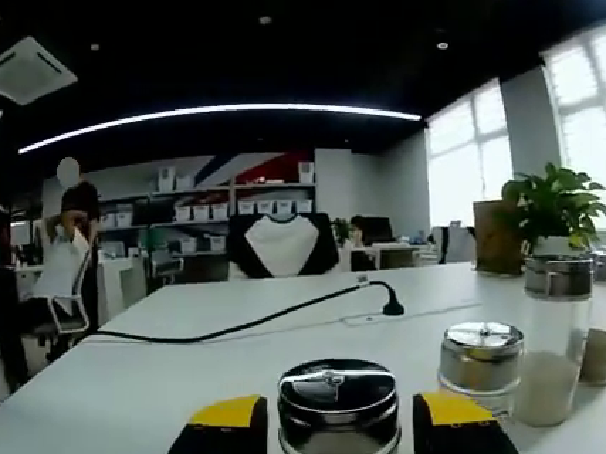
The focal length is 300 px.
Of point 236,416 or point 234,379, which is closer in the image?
point 236,416

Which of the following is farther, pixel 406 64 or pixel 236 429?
pixel 406 64

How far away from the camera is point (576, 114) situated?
1557 millimetres

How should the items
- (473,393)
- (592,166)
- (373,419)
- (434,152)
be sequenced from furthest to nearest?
(434,152) > (592,166) > (473,393) > (373,419)

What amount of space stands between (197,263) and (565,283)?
4.89 m

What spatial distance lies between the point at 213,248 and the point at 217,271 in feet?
1.22

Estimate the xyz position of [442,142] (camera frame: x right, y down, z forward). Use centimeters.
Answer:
(180.4, -118.0, 359.7)

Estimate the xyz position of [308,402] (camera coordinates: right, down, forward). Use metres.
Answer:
(0.000, 0.055, 0.083)

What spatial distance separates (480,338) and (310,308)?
17.93 inches

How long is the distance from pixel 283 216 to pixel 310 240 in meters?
0.16

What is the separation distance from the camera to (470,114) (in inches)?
117.23

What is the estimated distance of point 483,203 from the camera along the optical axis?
0.91m

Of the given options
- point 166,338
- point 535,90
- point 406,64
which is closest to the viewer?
point 166,338

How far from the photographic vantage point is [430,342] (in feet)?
1.07

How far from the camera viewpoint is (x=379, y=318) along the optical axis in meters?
0.46

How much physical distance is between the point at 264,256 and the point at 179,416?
1.02 metres

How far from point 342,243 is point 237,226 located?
1.86 meters

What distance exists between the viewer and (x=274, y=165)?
4.99 m

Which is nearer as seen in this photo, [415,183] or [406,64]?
[406,64]

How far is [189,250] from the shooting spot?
15.315 ft

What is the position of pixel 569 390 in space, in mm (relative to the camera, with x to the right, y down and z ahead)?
(179, 106, 118)

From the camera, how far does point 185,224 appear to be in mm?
4715

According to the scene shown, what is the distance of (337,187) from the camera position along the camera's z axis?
5007 mm
